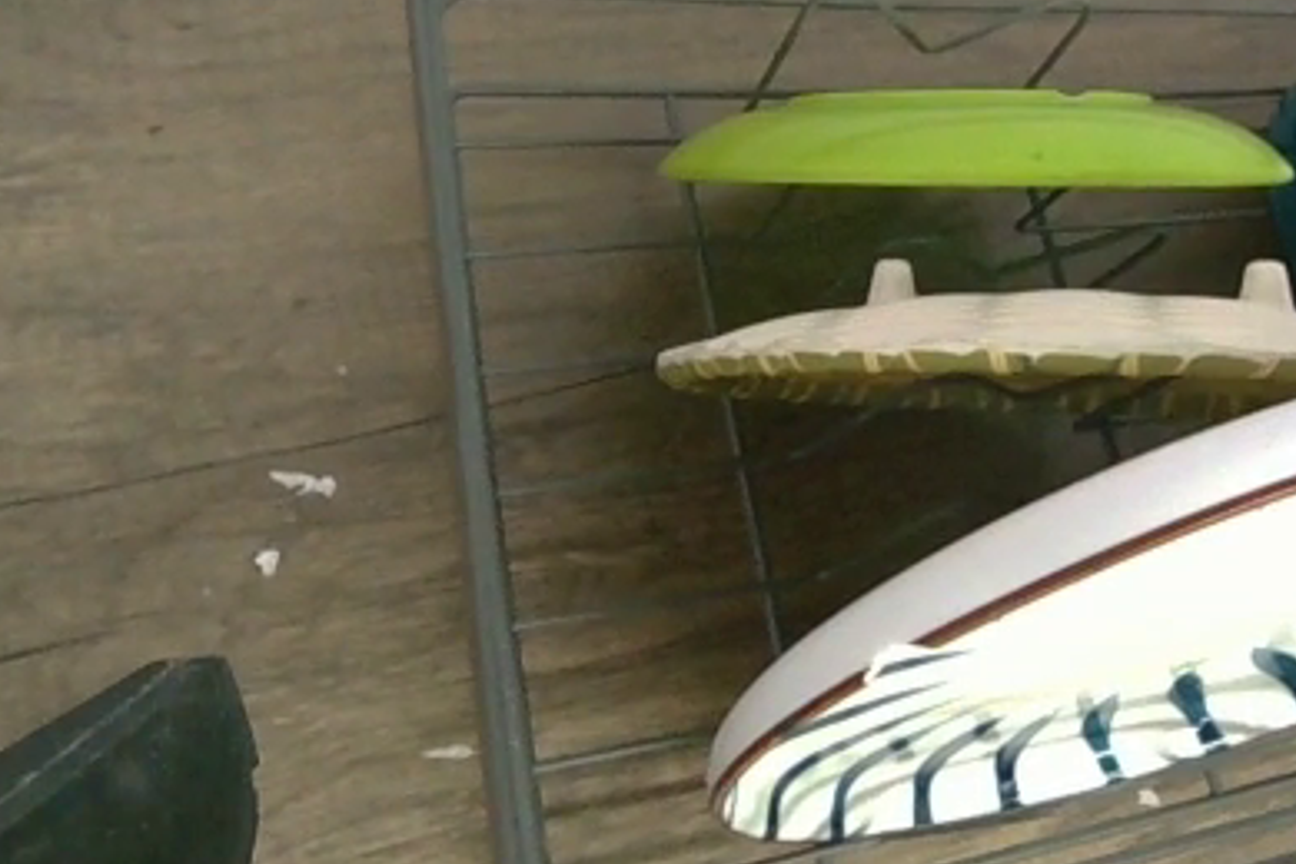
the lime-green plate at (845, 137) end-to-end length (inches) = 4.9
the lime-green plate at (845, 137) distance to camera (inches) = 10.3
